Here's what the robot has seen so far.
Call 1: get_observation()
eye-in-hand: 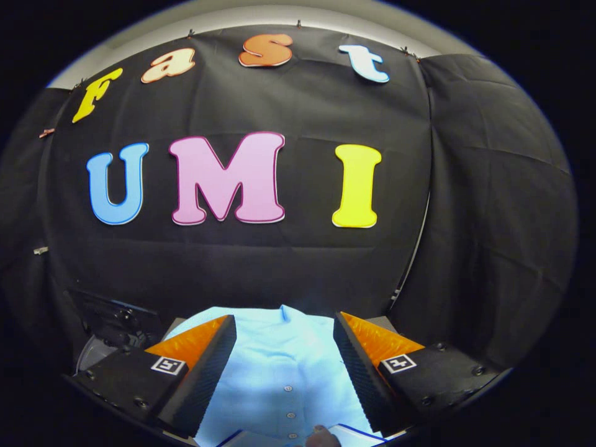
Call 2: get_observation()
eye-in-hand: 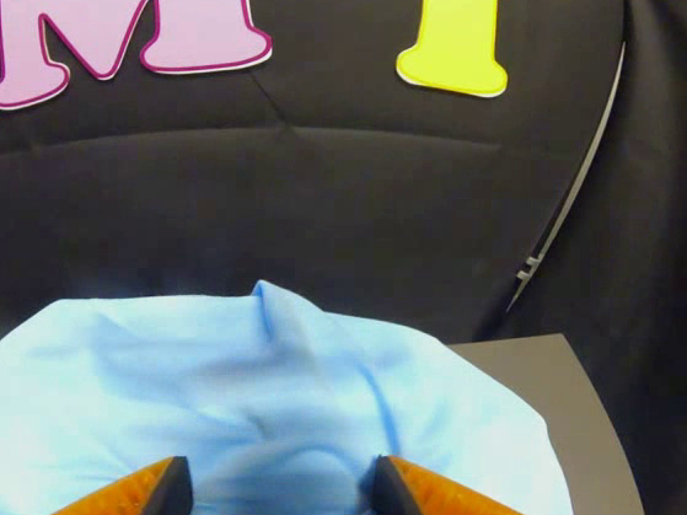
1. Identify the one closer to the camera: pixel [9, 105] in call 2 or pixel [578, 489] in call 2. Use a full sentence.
Out of pixel [9, 105] in call 2 and pixel [578, 489] in call 2, closest to the camera is pixel [578, 489] in call 2.
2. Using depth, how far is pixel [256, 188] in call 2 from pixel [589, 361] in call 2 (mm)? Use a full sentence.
In the real scene, pixel [256, 188] in call 2 and pixel [589, 361] in call 2 are separated by 677 mm, point to point.
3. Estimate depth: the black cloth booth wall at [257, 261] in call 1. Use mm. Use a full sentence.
The range from the camera to the black cloth booth wall at [257, 261] in call 1 is 634 mm.
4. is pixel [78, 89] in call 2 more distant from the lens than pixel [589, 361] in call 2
no
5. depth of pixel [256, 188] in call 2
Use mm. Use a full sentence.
Looking through the camera, pixel [256, 188] in call 2 is about 516 mm away.
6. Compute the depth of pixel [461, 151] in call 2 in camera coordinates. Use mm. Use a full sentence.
Pixel [461, 151] in call 2 is at a depth of 544 mm.
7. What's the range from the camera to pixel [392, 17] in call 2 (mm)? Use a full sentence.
The camera sees pixel [392, 17] in call 2 at a depth of 402 mm.
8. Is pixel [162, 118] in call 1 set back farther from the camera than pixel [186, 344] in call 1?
yes
